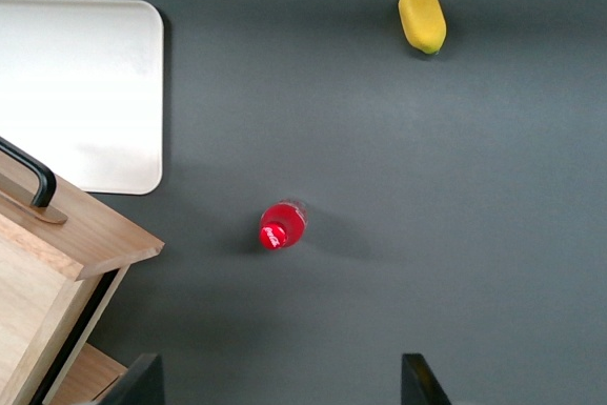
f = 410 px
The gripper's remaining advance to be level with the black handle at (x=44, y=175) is 181 mm.
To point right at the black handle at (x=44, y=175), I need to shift 202 mm to the left and 69 mm up.
